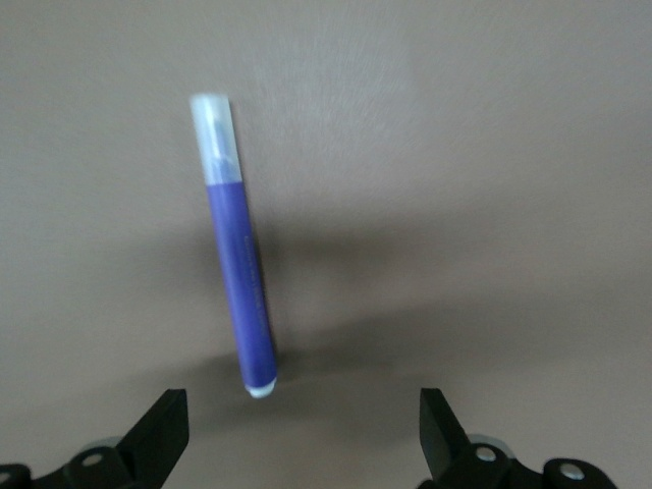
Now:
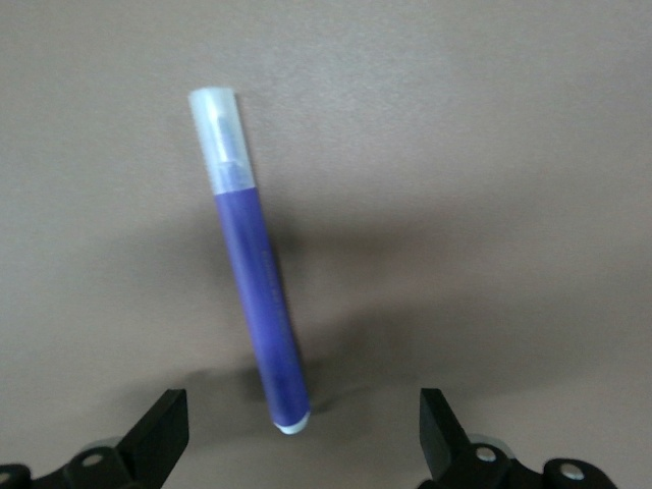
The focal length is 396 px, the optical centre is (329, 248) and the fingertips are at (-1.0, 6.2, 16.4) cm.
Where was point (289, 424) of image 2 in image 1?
[258, 386]
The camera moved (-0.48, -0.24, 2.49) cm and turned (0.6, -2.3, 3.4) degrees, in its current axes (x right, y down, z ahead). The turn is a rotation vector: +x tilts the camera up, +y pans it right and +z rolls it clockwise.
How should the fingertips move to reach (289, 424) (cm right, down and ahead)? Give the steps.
Match in image 1: (258, 386)
Lens distortion: small
Corrected for the turn = (258, 386) rotated by (-0.6, 2.3, -3.4) degrees = (282, 393)
Shift in y = 393 - 424 = -31 px
Pixels from centre = 393 - 248 = 145 px
Depth = (focal length · move down - pixels from centre · move ahead) / shift = (396 · (-0.24) - 145 · 2.49) / (-31) = (-95.04 - 361.05) / (-31) = -456.09 / (-31) = 14.7 cm
Right of the camera = (x - centre x) · depth / focal length = (289 - 329) · 14.7 / 396 = -1.5 cm
Down from the camera = (y - centre y) · depth / focal length = (424 - 248) · 14.7 / 396 = 6.5 cm
Offset = (right, down, depth) - fingertips = (-1.5, 6.5, 14.7) - (-1.0, 6.2, 16.4) = (-0.5, 0.3, -1.7) cm
Would the fingertips close on that exact spot? yes
